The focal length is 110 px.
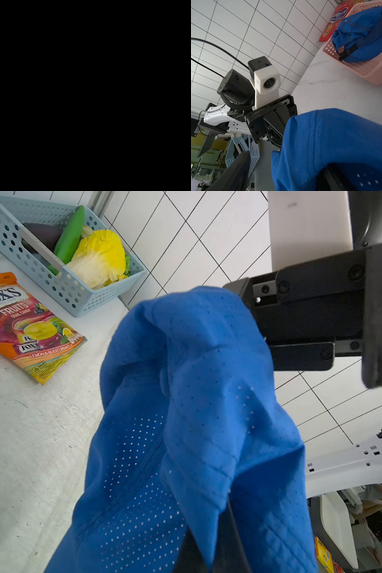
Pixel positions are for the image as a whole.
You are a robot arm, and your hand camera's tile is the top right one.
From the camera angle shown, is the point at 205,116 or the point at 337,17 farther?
the point at 337,17

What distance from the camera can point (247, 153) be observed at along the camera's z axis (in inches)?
3.39

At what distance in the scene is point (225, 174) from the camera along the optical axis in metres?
0.065

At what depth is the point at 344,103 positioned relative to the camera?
1.407 ft

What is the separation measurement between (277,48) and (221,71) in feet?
1.218

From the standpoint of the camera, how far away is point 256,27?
0.604 m

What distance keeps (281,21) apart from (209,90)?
59.8 cm

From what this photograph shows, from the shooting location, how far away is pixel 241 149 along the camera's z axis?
78.0cm

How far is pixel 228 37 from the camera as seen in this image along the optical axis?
58.6 centimetres

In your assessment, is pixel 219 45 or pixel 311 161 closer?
pixel 311 161

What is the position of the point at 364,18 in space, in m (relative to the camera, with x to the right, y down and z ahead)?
(0.266, -0.245, 0.377)

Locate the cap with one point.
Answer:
[349, 145]

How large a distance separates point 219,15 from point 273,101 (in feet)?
2.008

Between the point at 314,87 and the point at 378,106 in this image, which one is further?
the point at 314,87

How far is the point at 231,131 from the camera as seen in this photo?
467 mm

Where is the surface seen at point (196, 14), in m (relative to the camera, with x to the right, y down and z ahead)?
(-0.446, -0.373, 0.511)

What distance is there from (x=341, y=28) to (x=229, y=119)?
0.566 metres

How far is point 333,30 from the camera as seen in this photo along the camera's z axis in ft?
1.955
